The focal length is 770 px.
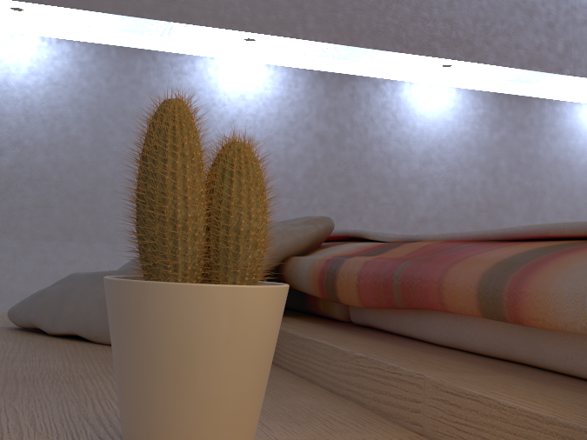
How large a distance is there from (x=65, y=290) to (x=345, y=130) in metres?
2.33

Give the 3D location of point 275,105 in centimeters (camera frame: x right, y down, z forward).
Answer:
(-8, -51, 340)

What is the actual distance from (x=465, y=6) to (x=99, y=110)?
170 centimetres

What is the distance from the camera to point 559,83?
3.82 m

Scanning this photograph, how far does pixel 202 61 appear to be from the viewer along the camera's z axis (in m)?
3.30

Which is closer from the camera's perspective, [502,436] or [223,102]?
[502,436]

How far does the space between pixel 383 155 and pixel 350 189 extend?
0.23m

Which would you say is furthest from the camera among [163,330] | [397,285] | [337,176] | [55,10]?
[337,176]

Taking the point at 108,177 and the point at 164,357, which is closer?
the point at 164,357

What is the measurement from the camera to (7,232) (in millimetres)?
3020

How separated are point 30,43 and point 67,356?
2301 millimetres

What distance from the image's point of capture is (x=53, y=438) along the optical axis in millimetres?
618

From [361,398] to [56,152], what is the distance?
253 cm

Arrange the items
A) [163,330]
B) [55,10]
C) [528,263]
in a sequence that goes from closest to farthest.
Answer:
[163,330], [528,263], [55,10]

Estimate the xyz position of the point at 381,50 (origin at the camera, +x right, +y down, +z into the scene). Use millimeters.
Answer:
(383, -737, 3343)

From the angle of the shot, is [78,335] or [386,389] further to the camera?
[78,335]

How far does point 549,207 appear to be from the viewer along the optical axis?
3.86 metres

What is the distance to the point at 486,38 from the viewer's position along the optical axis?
352cm

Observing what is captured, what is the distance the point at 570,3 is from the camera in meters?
3.68

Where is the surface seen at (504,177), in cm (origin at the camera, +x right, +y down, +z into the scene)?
(103, -21, 378)

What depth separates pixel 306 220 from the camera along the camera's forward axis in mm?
1400

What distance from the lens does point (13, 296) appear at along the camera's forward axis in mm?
3020

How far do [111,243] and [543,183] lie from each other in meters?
2.12
